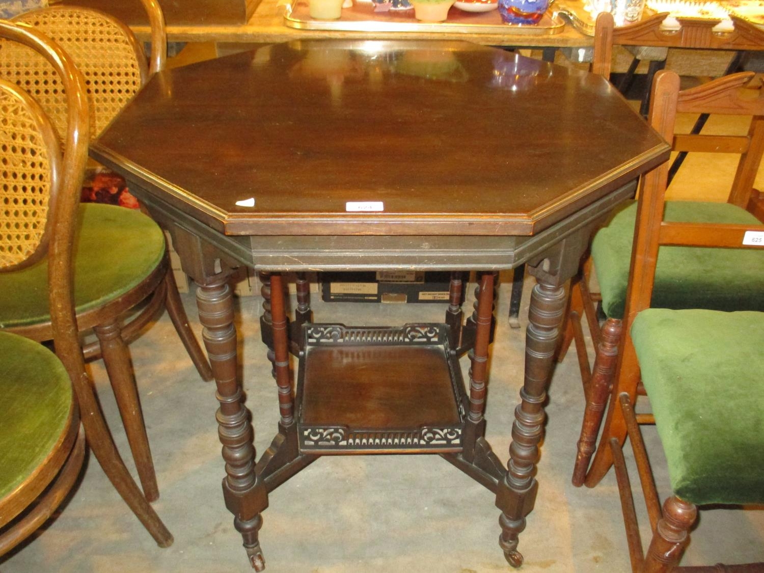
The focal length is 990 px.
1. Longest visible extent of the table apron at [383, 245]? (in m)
0.62 m
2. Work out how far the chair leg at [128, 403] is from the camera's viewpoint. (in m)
1.76 m
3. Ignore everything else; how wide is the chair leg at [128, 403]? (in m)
0.04 m
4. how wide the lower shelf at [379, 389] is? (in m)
0.30 m
